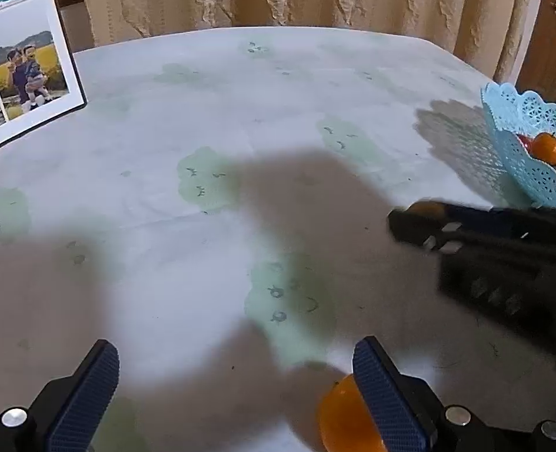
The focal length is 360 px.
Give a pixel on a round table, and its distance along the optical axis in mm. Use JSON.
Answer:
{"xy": [181, 140], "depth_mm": 275}

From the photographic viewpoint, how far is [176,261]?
19.5 cm

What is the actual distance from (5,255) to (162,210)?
109 millimetres

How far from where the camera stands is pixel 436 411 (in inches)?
2.94

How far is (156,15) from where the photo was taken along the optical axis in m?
0.558

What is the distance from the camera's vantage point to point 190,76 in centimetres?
36.1

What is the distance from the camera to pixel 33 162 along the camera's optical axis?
24.8cm

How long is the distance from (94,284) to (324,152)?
193mm

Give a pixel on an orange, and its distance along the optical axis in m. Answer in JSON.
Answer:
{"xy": [349, 426], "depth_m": 0.117}

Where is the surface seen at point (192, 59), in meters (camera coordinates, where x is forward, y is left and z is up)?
(0.394, 0.097, 0.202)

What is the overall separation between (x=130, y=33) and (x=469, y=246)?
67.6cm

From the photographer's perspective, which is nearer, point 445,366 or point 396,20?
point 445,366

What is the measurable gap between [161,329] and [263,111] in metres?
0.221

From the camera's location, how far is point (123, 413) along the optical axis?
0.132m

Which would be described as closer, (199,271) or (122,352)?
(122,352)

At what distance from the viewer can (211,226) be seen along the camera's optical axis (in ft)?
0.705

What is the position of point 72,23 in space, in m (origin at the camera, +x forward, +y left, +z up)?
(0.541, 0.383, 0.404)

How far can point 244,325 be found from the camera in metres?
0.171
